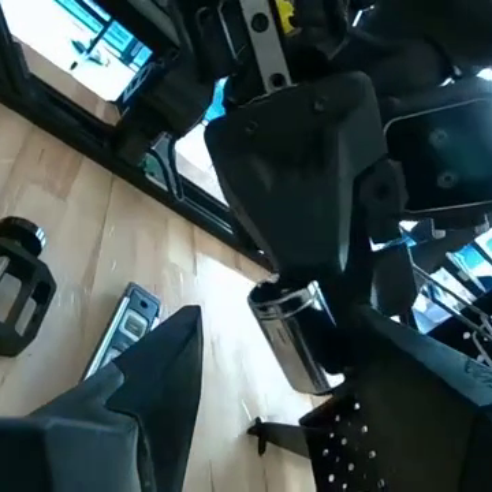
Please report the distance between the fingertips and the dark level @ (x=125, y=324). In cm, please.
30.5

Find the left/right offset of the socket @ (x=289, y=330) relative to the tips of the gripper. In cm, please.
right: 0.2

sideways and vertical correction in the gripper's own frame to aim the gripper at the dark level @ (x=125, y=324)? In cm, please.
left: 10.9 / down: 14.6

